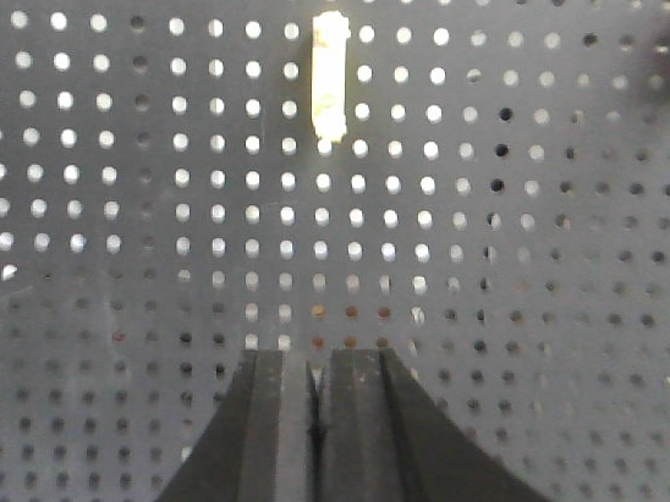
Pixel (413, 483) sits 2.9in from the camera.
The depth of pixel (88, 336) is 11.6in.
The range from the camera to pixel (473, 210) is 11.1in.
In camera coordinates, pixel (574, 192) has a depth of 11.1in.
